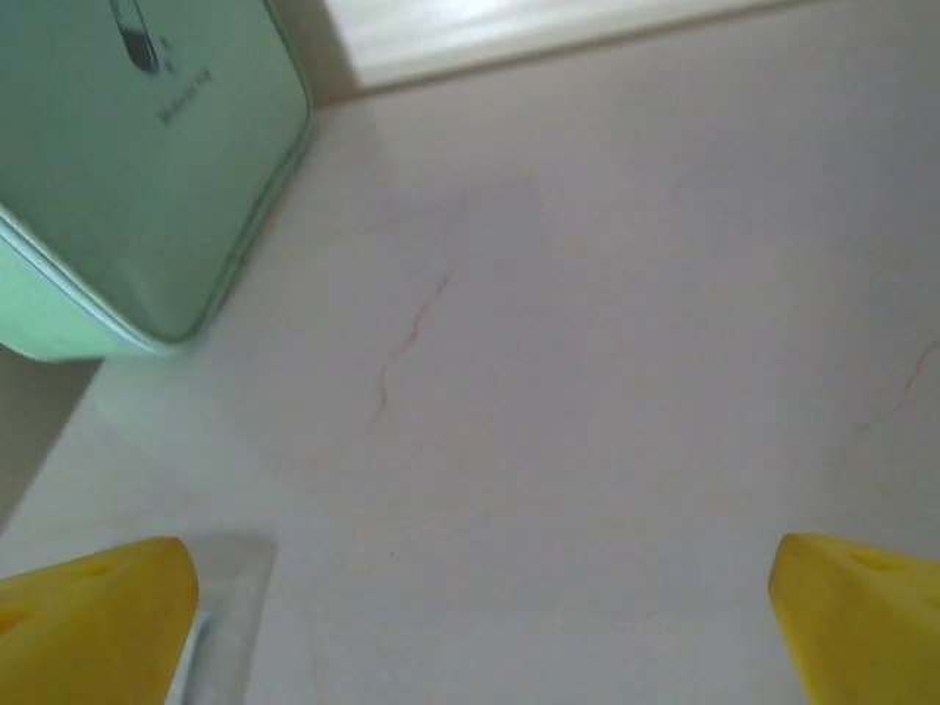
The left-right offset of the mint green square box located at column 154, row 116 with respect to the end effector is 16.1 cm to the left.
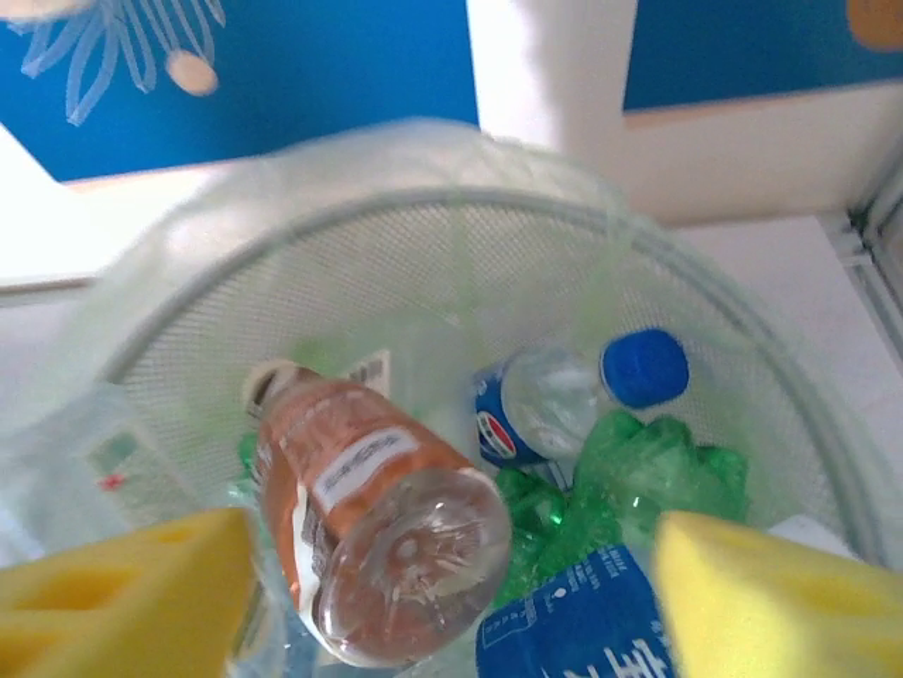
The left-right offset of the blue-capped bottle with respect to the end effector is 3.9 cm to the right.
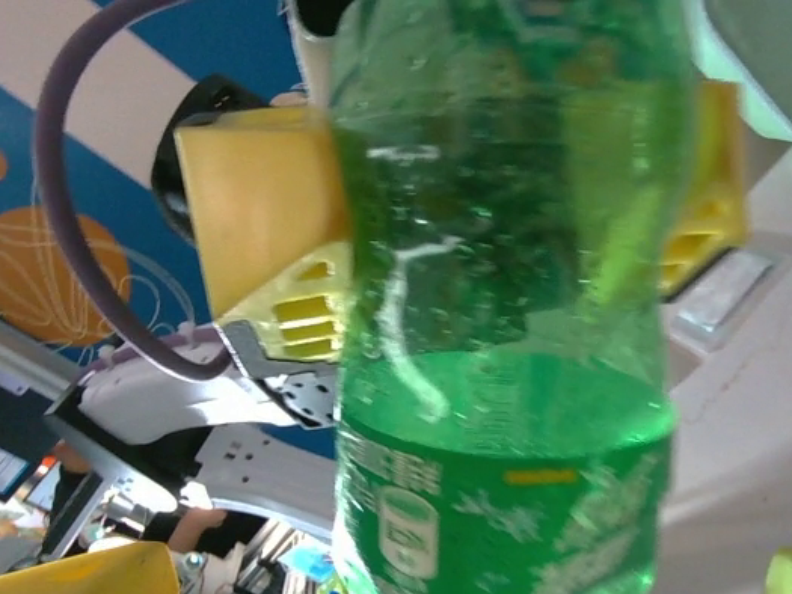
The left-right offset of the green bottle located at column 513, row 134 with respect to the end effector is 0.6 cm to the right.
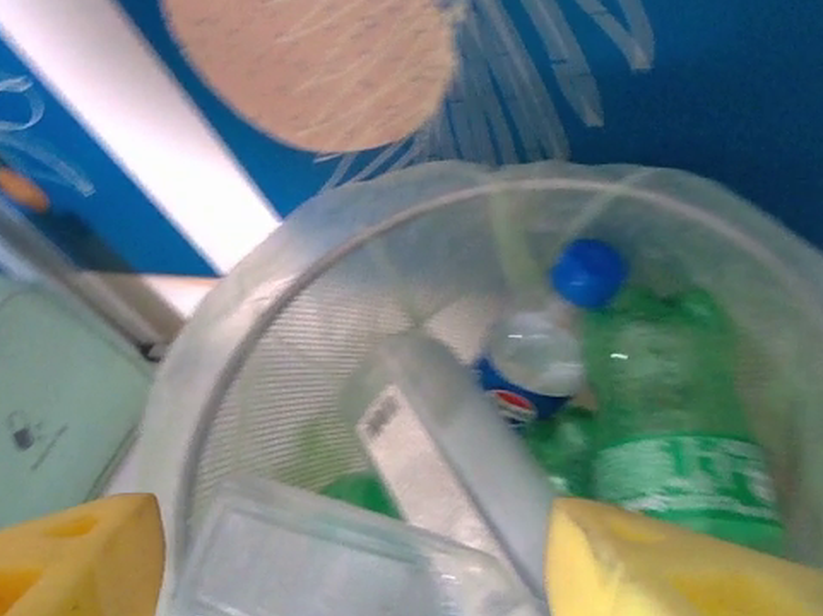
The left-right offset of the blue cap with respect to the end effector is 10.5 cm to the right.
